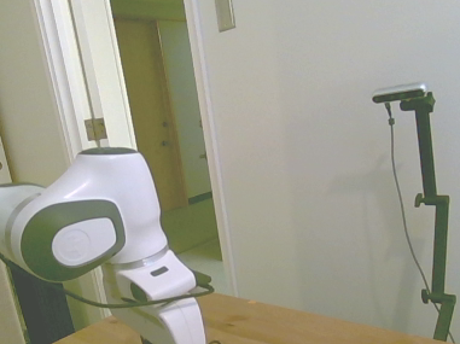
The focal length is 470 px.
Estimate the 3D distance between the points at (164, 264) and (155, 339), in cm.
10.3
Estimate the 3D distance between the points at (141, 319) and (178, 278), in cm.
9.9
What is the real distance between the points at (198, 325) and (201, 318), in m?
0.009
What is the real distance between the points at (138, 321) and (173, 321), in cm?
10.3
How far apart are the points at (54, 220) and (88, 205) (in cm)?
3.9
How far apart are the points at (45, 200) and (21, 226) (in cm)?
3.5
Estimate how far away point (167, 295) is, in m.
0.544
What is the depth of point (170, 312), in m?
0.550
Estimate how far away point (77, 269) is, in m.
0.500
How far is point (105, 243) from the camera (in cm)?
51.4
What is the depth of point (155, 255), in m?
0.576
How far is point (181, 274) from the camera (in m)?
0.568
